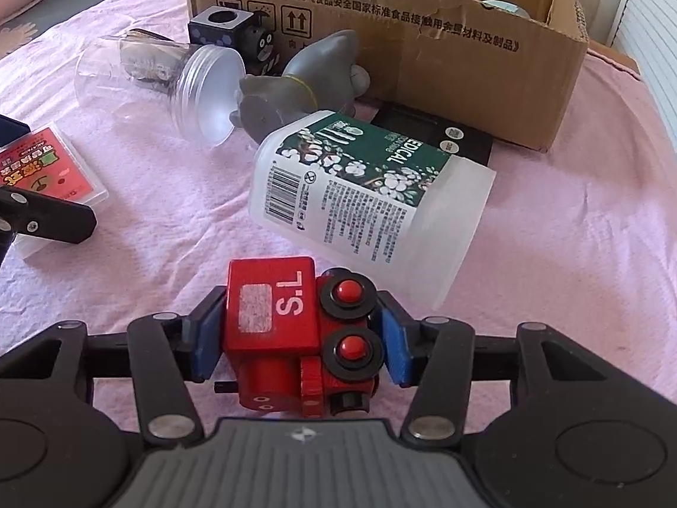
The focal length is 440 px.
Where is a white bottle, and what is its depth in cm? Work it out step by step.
Location: (392, 209)
Opposite edges: (256, 154), (468, 248)
Size in pixels = sqrt((468 - 256)^2 + (248 - 154)^2) = 232 px
Physical size: about 8.1 cm
Depth = focal length * physical size / size in pixels = 440 * 8.1 / 232 = 15.4 cm
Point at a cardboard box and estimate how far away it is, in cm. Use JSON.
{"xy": [444, 54], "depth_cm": 21.8}
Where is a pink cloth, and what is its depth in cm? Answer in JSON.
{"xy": [589, 241], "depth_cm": 19.0}
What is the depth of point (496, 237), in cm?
19.2
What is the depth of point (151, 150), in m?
0.23
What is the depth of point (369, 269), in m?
0.15
